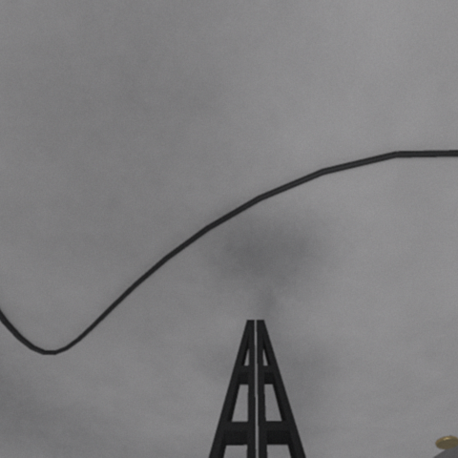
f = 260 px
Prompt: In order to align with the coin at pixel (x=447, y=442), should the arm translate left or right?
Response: Pretty sure it's right.

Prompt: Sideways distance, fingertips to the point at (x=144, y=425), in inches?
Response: It's 3.8 inches left.

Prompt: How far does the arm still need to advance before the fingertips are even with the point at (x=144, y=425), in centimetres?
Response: I'd say 4.9 centimetres.

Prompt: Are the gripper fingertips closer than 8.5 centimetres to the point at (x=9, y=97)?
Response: no

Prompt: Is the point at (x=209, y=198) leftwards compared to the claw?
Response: yes

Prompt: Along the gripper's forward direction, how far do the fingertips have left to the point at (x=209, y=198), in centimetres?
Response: Close to 5.3 centimetres.

